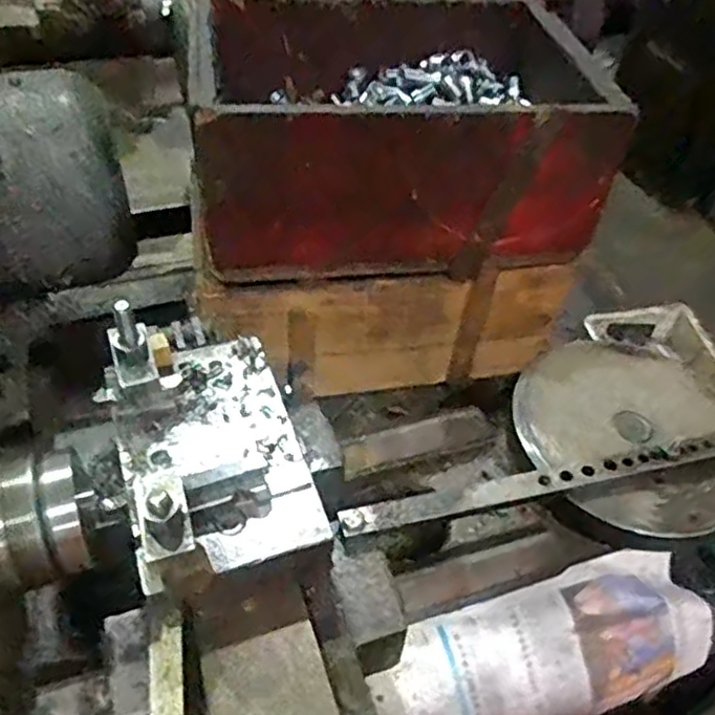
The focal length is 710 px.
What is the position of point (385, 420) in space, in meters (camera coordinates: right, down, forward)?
(0.030, 0.067, 0.754)

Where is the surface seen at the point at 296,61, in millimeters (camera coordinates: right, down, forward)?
(-61, -297, 713)

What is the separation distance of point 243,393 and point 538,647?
1.008 ft

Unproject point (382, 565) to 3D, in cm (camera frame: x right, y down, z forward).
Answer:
(1.7, 13.9, 47.5)

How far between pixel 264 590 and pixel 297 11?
530mm

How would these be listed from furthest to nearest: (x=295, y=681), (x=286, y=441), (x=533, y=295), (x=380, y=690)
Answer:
(x=533, y=295), (x=380, y=690), (x=286, y=441), (x=295, y=681)

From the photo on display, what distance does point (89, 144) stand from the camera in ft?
1.96

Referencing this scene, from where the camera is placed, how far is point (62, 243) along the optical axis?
608mm

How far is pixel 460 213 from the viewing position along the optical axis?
23.84 inches

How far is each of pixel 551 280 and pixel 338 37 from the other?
31.9cm

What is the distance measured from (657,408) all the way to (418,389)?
254mm

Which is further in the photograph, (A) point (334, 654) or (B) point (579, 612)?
(B) point (579, 612)

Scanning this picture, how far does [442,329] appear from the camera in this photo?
0.69m

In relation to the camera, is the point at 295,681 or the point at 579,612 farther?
the point at 579,612

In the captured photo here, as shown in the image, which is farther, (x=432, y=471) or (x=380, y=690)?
(x=432, y=471)

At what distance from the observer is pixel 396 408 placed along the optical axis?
0.76m

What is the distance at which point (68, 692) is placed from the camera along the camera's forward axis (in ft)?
1.43

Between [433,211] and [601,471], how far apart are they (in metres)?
0.25

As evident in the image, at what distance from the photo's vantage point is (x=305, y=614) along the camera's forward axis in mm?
431

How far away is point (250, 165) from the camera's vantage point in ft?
1.78

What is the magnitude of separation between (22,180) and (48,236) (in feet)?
0.16

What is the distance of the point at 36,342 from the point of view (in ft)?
2.23

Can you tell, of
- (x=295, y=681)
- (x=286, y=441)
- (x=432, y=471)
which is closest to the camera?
(x=295, y=681)
